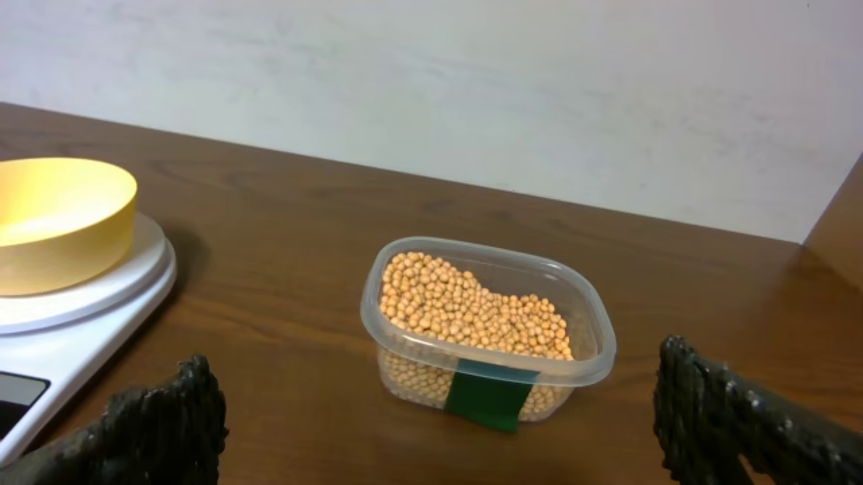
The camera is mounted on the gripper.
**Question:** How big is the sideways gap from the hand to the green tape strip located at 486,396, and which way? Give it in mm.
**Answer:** Right: 35 millimetres

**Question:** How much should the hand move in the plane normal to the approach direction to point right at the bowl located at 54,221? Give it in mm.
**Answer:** Left: 276 millimetres, down: 49 millimetres

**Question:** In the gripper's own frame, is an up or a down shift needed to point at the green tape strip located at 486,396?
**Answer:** Down

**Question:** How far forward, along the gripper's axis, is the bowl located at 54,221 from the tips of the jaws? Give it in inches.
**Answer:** About 8.7 inches

